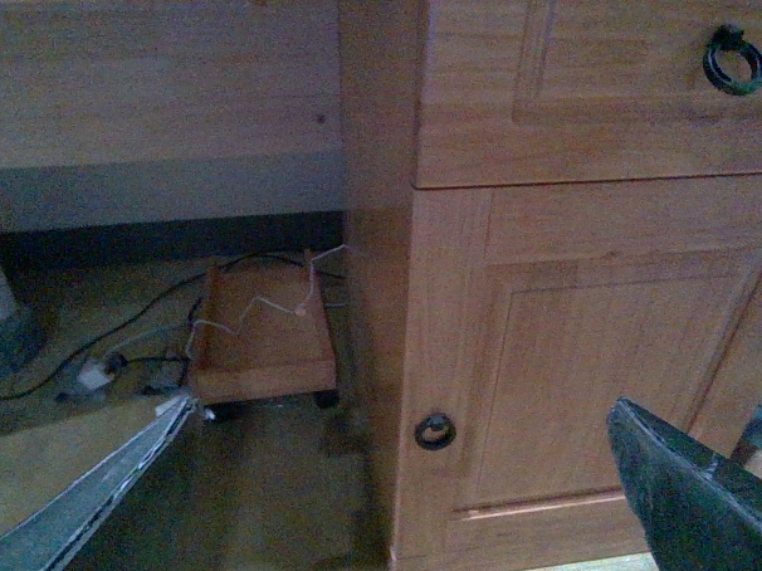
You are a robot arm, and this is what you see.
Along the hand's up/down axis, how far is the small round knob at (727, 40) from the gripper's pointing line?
up 5.7 centimeters
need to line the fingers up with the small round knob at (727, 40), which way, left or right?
right
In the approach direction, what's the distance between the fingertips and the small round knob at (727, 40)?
about 29.9 centimeters
